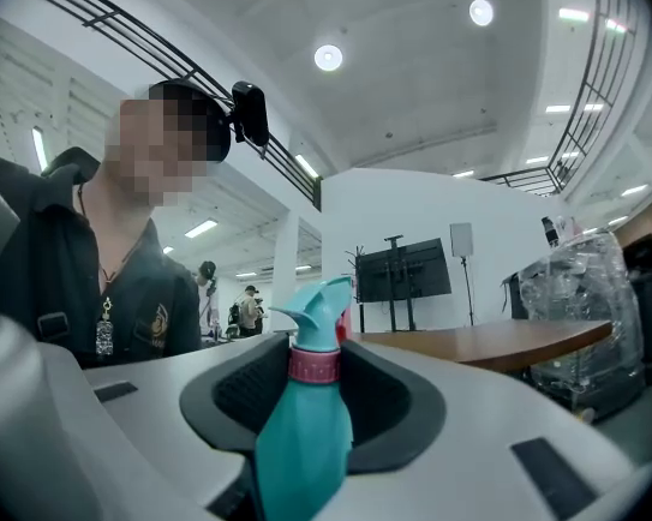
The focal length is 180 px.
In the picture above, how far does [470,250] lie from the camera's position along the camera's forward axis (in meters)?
1.585

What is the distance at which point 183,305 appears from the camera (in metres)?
0.324

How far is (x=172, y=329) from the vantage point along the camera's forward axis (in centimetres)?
29.3

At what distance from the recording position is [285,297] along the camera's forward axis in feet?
7.925

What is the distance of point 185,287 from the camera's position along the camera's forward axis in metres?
0.339
